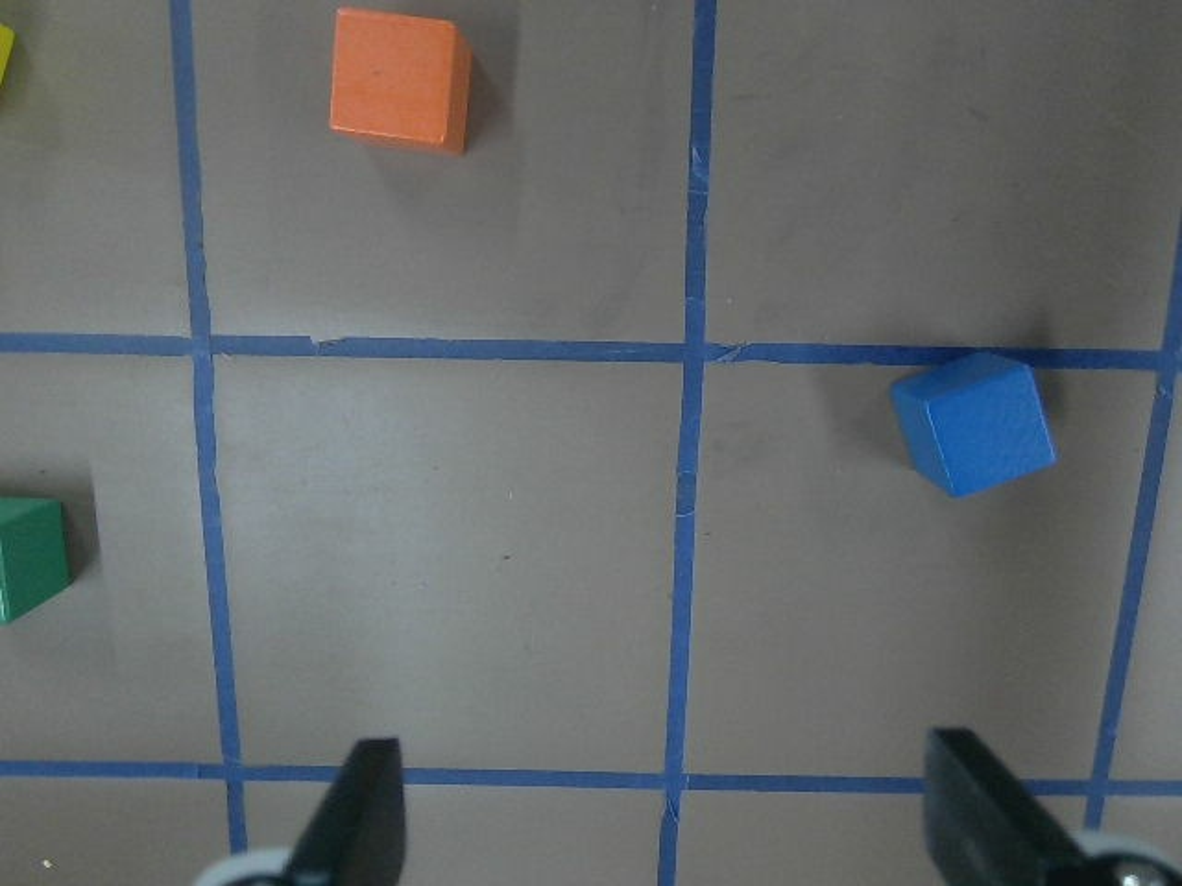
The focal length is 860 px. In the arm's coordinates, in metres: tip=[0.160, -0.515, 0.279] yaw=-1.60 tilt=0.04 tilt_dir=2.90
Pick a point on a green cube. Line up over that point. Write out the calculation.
Green cube: pixel (34, 571)
Where the gripper would land: (623, 474)
Gap right in the image ~ -0.293 m
Gap up in the image ~ -0.039 m
Image right, in the arm's axes = (cos(yaw), sin(yaw)) = (cos(-1.60), sin(-1.60)) = (-0.029, -1.000)
Image up, in the arm's axes = (-sin(yaw), cos(yaw)) = (1.000, -0.029)
Move = gap right * image right + gap up * image up = -0.293 * (-0.029, -1.000) + (-0.039) * (1.000, -0.029) = (-0.031, 0.294) m
Goal = tip + move = (0.160, -0.515) + (-0.031, 0.294) = (0.129, -0.221) m
Distance to move = sqrt((-0.031)**2 + 0.294**2) = 0.296 m
Lined up already (within 0.02 m)? 0.296 >= 0.02, so no
